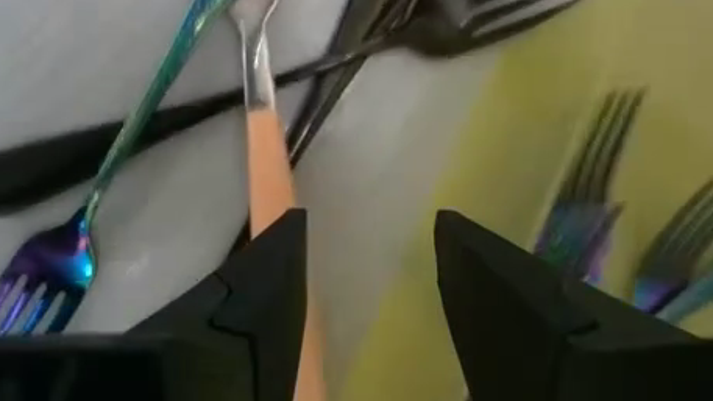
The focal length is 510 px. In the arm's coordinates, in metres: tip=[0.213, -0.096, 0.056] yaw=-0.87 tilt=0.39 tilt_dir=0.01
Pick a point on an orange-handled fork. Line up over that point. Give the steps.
Orange-handled fork: at (269, 161)
Where the gripper would land: (309, 188)
Offset right in the picture: about -0.015 m
Offset up in the picture: about 0.010 m
Picture right, in the arm's axes = (cos(yaw), sin(yaw)) = (cos(-0.87), sin(-0.87)) = (0.645, -0.764)
Picture up, in the arm's axes = (-sin(yaw), cos(yaw)) = (0.764, 0.645)
Move = offset right * picture right + offset up * picture up = -0.015 * (0.645, -0.764) + 0.010 * (0.764, 0.645) = (-0.002, 0.018) m
Target = tip + move = (0.213, -0.096) + (-0.002, 0.018) = (0.211, -0.078) m
Length of the move = sqrt((-0.002)^2 + 0.018^2) = 0.018 m
Lined up before the move (within 0.02 m)? 0.018 < 0.02, so yes
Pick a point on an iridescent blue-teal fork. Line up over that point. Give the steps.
Iridescent blue-teal fork: at (159, 91)
Where the gripper would land: (309, 188)
Offset right in the picture: about -0.048 m
Offset up in the picture: about 0.033 m
Picture right, in the arm's axes = (cos(yaw), sin(yaw)) = (cos(-0.87), sin(-0.87)) = (0.645, -0.764)
Picture up, in the arm's axes = (-sin(yaw), cos(yaw)) = (0.764, 0.645)
Move = offset right * picture right + offset up * picture up = -0.048 * (0.645, -0.764) + 0.033 * (0.764, 0.645) = (-0.006, 0.058) m
Target = tip + move = (0.213, -0.096) + (-0.006, 0.058) = (0.207, -0.038) m
Length of the move = sqrt((-0.006)^2 + 0.058^2) = 0.058 m
Lined up before the move (within 0.02 m)? 0.058 >= 0.02, so no
